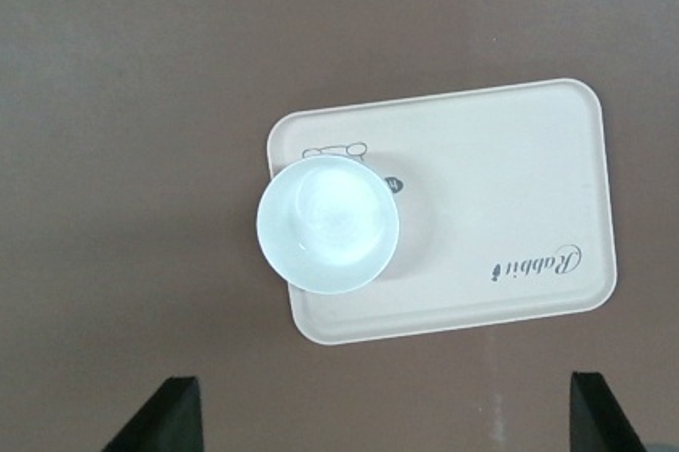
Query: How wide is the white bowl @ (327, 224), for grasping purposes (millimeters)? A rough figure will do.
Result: 118mm.
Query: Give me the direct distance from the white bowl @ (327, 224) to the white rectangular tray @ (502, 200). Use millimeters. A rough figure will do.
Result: 162mm.
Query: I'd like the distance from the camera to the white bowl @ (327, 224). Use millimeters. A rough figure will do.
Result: 562mm.
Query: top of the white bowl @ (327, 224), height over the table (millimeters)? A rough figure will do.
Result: 51mm.
